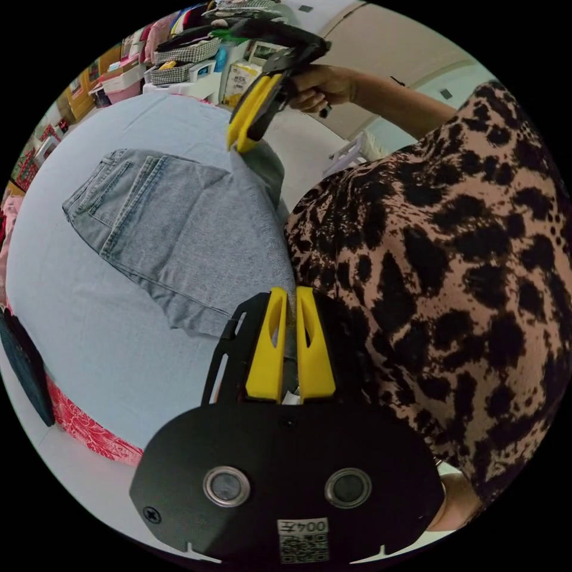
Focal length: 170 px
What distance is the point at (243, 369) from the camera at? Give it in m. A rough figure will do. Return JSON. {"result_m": 0.07}
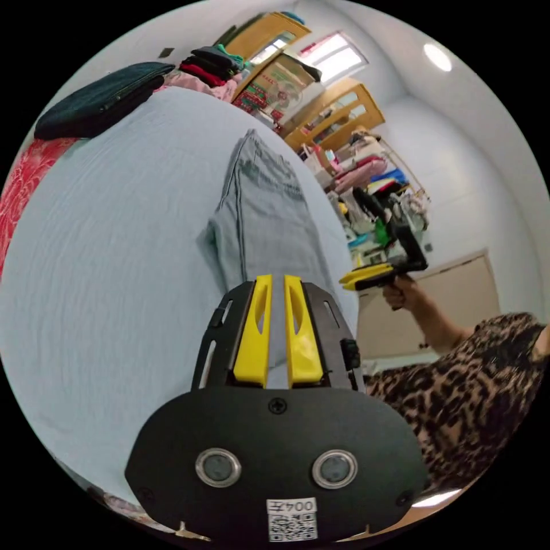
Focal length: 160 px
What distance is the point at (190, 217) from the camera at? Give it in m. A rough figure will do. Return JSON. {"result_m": 0.23}
